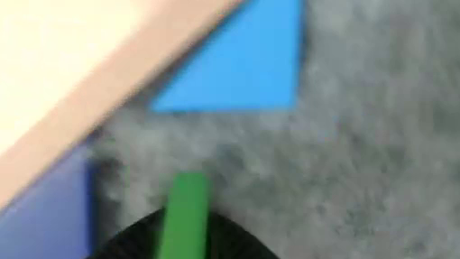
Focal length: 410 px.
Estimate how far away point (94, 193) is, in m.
0.114
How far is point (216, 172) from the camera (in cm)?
11.1
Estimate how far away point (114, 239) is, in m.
0.105
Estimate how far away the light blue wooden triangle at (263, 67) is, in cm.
9.2
